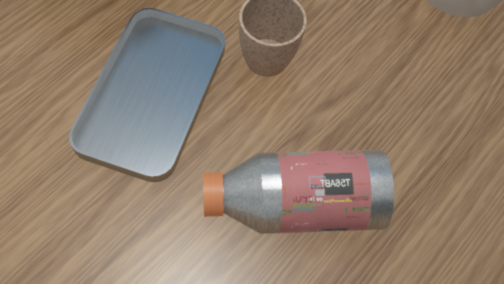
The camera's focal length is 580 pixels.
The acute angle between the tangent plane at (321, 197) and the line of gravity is 61 degrees.
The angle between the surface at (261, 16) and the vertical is 7 degrees.
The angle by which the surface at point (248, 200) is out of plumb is 46 degrees.
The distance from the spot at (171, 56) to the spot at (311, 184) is 0.17 m.
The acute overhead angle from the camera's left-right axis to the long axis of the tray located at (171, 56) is 72 degrees.
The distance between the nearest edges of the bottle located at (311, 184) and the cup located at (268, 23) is 0.08 m.
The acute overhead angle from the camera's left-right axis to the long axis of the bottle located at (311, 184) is 3 degrees.
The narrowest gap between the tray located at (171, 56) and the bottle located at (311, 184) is 0.03 m.
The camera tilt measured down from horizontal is 64 degrees.
